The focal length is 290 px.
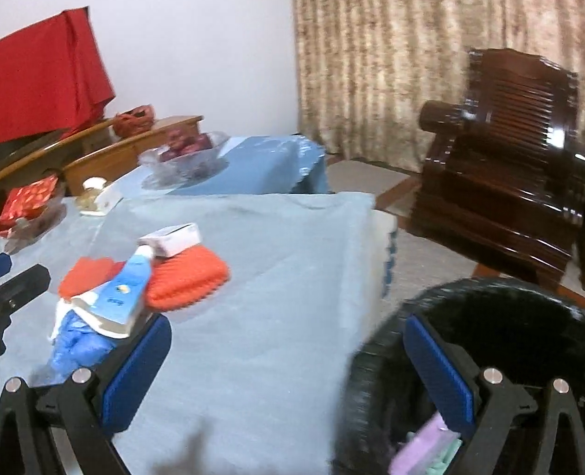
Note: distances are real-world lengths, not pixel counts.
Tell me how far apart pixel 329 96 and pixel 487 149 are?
4.538 feet

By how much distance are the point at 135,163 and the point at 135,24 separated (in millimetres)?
1001

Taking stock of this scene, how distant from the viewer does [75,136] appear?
961 millimetres

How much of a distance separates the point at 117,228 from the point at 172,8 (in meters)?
1.792

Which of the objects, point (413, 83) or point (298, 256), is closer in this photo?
point (298, 256)

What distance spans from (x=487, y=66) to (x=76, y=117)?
2.142m

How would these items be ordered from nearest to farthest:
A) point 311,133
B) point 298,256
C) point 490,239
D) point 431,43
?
point 298,256, point 490,239, point 431,43, point 311,133

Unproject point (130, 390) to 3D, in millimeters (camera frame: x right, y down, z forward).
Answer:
(-49, 47, 67)

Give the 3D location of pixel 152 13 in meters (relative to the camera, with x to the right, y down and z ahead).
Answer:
(-0.911, -1.471, 1.255)

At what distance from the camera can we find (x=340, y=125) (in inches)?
87.68

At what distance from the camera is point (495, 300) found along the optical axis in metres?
0.263

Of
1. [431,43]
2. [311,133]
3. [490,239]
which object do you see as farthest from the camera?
[311,133]

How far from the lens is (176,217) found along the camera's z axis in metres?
0.520

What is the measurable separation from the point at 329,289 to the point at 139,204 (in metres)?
0.505

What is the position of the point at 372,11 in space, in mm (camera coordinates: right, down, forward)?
(594, -1650, 1527)

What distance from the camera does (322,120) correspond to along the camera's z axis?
232.3cm

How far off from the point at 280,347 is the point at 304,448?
10.9 cm

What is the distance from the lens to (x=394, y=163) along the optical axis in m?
2.056

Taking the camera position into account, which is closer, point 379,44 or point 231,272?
point 231,272

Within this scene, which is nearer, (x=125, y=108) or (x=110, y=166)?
(x=110, y=166)

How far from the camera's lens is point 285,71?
2.187 metres

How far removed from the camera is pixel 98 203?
1.881 feet

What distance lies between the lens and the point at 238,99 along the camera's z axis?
6.569 feet
